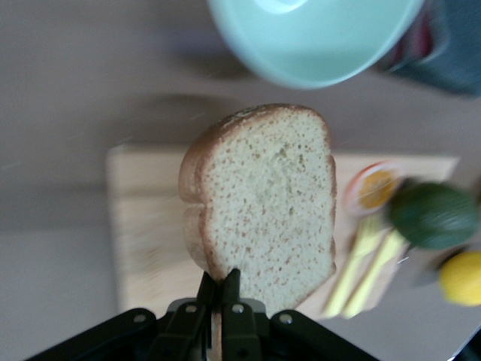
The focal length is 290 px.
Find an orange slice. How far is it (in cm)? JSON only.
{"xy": [376, 183], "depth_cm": 27.9}
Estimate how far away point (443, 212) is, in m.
0.25
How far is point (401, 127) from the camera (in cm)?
27.7
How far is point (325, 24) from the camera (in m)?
0.19
